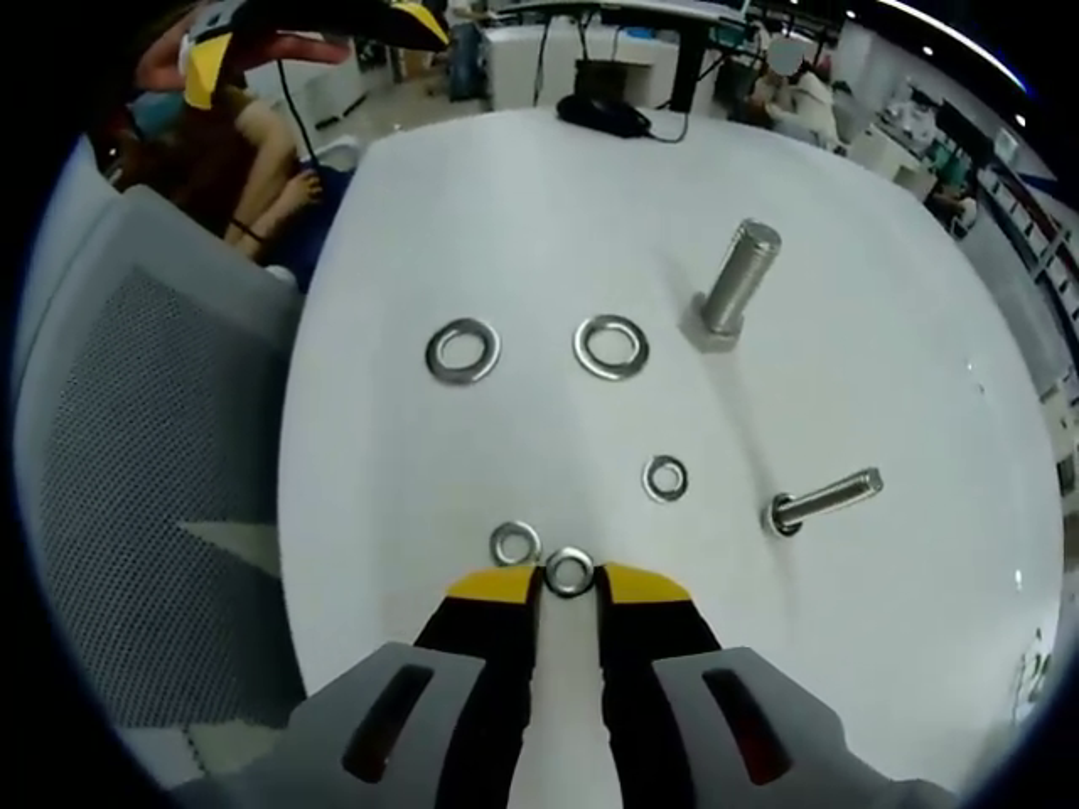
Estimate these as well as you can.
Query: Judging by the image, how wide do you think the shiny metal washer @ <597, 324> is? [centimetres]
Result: 3.5
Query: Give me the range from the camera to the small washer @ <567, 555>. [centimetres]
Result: 12.5
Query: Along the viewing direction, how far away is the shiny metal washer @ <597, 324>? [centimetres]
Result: 17.0
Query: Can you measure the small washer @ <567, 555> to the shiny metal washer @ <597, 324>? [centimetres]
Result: 10.7
